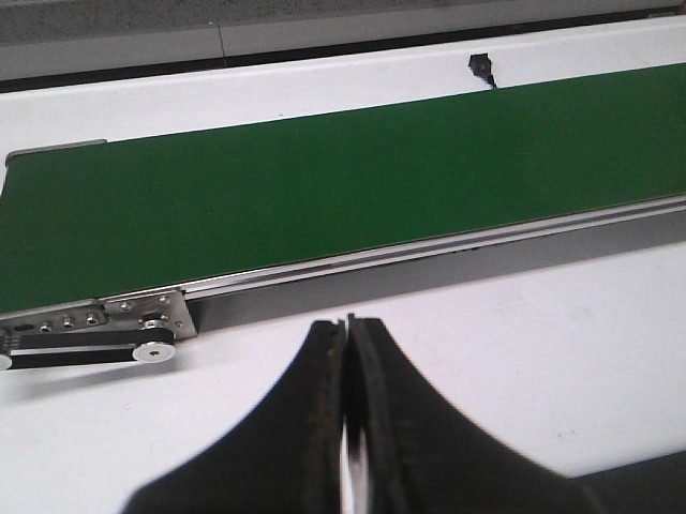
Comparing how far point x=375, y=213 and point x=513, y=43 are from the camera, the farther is point x=513, y=43.
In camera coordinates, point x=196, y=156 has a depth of seventeen inches.
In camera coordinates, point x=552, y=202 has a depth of sixteen inches.
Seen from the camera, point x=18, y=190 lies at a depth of sixteen inches.
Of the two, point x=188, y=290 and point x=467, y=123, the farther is point x=467, y=123.
